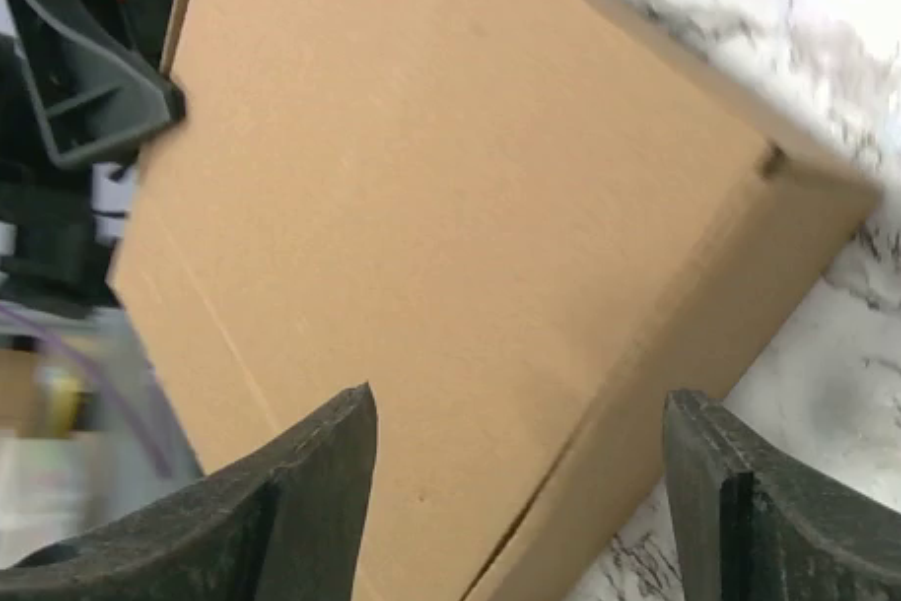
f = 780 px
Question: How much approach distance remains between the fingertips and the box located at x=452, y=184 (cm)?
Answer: 8.1 centimetres

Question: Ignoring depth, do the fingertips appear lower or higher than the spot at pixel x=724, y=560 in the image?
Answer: higher

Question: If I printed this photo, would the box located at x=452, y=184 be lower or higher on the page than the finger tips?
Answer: higher

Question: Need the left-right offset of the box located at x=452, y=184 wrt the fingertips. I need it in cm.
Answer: left 2.0 centimetres

